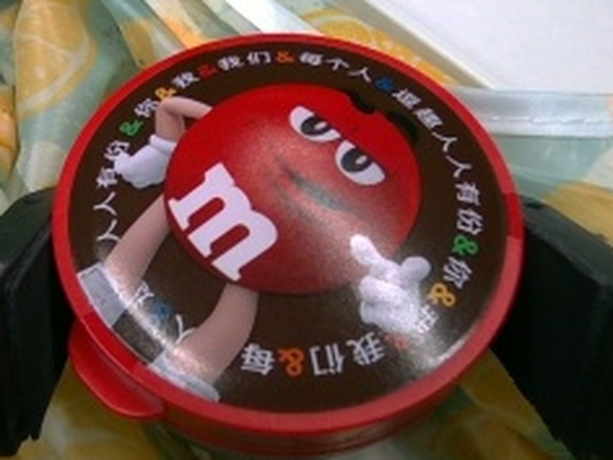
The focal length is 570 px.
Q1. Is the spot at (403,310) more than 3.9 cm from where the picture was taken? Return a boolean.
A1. true

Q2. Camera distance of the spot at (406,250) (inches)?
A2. Roughly 2.9 in.

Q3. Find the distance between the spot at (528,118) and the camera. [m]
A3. About 0.101 m.

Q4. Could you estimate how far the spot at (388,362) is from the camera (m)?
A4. It's roughly 0.067 m from the lens.

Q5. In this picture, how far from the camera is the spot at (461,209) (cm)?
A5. That's 7.6 cm.

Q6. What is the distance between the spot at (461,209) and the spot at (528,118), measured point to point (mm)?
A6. I get 34 mm.

